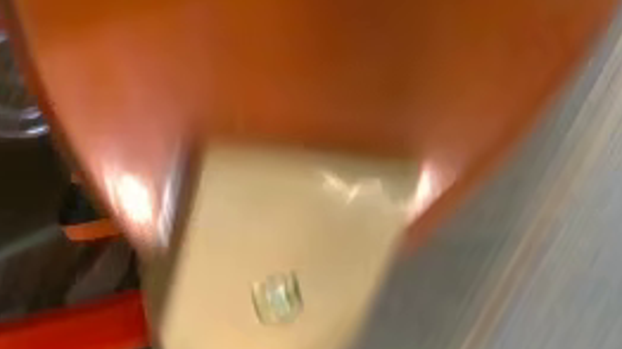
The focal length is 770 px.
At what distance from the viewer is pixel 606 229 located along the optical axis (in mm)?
202

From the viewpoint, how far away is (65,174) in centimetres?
15.0

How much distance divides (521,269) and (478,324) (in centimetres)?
1.8

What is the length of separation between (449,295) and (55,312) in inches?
3.78

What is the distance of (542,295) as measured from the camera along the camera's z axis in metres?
0.200

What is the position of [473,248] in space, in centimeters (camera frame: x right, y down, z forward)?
(4.0, 1.8, 19.0)

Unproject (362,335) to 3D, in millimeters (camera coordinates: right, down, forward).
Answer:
(12, 39, 186)

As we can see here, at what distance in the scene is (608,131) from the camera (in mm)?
194

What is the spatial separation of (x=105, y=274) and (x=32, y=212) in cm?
1.9

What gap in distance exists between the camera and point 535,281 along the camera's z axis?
0.199 meters

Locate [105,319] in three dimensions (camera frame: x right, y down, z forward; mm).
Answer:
(-37, 26, 137)

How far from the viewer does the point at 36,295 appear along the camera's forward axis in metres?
0.153

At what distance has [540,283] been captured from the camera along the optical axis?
0.199m

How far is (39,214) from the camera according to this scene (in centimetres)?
15.1

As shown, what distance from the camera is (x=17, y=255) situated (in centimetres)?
15.2
